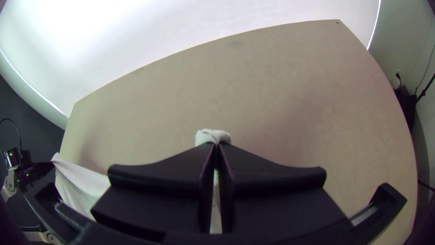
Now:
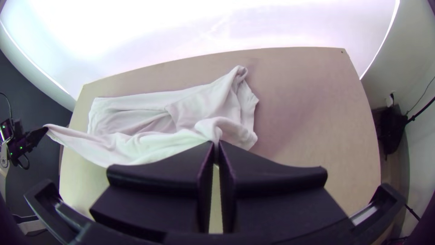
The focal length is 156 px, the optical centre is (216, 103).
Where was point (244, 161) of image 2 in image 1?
on the gripper
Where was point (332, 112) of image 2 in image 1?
[342, 85]
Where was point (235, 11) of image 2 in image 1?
out of view
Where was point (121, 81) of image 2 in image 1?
[105, 93]
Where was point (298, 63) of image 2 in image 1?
[289, 39]
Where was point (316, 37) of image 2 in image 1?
[304, 13]
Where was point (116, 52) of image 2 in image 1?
[98, 62]
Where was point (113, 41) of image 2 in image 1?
[94, 51]
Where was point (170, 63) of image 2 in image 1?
[149, 65]
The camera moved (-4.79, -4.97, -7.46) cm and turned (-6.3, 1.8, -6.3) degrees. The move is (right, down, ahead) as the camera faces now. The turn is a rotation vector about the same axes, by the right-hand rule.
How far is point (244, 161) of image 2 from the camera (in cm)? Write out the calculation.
Same point in image 1: it moves with the camera, so can't triangulate
Depth ≈ 6.1 cm
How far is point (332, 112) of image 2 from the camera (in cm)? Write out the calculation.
Same point in image 1: (342, 85)
Lens distortion: too large to triangulate
Depth ≈ 27.9 cm
